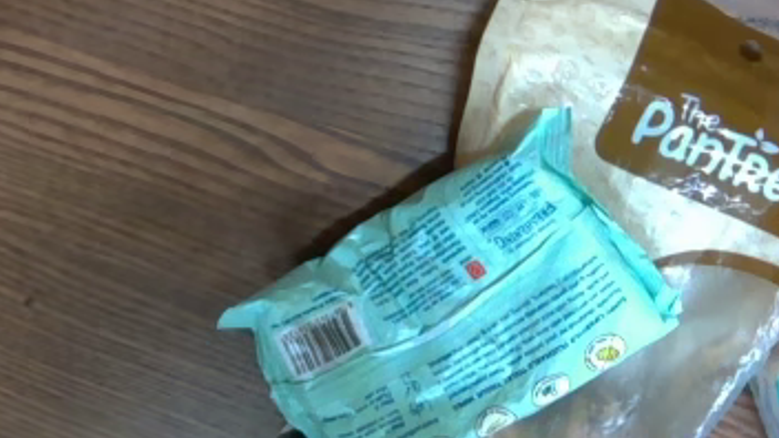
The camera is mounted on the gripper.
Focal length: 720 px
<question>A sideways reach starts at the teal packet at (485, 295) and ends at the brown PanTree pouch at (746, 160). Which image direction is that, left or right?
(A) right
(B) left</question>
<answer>(A) right</answer>
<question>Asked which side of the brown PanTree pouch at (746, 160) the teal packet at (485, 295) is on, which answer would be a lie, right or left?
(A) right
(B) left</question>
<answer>(A) right</answer>
